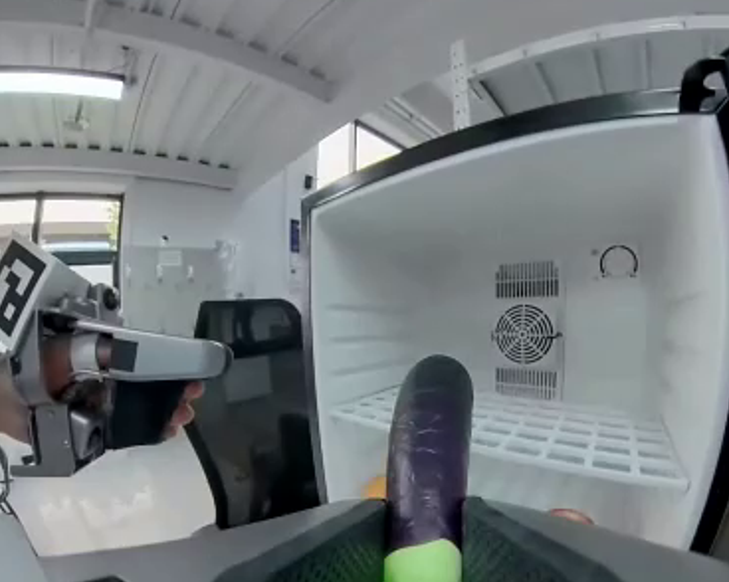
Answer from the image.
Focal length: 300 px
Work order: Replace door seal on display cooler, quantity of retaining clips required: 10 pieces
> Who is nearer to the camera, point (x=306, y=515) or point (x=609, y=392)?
point (x=306, y=515)
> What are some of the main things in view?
Eggplant, open fridge, shelf, fan grille, chair, hand-held device, windows, ceiling light
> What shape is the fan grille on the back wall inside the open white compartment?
The fan grille is round.
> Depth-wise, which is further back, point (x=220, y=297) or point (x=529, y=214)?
point (x=220, y=297)
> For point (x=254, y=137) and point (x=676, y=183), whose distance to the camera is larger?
point (x=254, y=137)
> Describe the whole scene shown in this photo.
Gripper fingers hold a dark purple object with a green end in front of an open, white-lined fridge with a shelf inside. To the left are a hand-held device with a black-and-white marker and a dark chair back. The room is bright, with white walls, windows and a ribbed ceiling.
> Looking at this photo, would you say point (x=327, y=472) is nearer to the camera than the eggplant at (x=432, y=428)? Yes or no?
no
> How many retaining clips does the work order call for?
10 pieces
